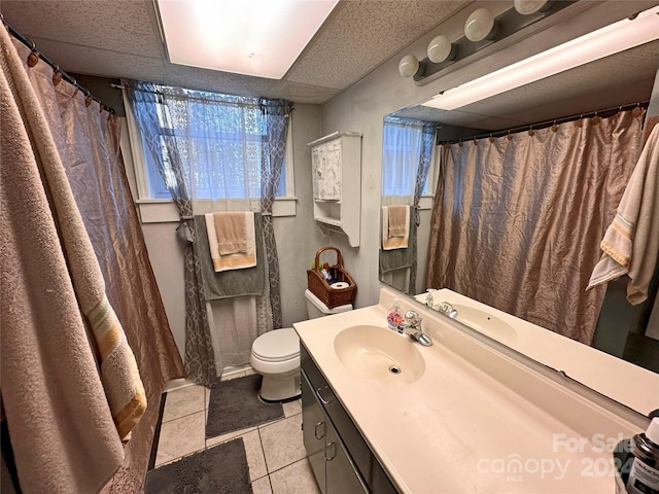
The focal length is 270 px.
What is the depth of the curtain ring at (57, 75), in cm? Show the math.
Opposite edges: (57, 66), (56, 86)
Real size ≈ 7.7 cm
Apparent size = √((57 − 56)² + (86 − 66)²) = 20 px
Depth = focal length × real size / apparent size = 270 × 7.7 / 20 = 104.0 cm
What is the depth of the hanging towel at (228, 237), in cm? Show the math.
Opposite edges: (230, 212), (230, 255)
Real size ≈ 31.4 cm
Apparent size = 255 − 212 = 43 px
Depth = focal length × real size / apparent size = 270 × 31.4 / 43 = 197.2 cm
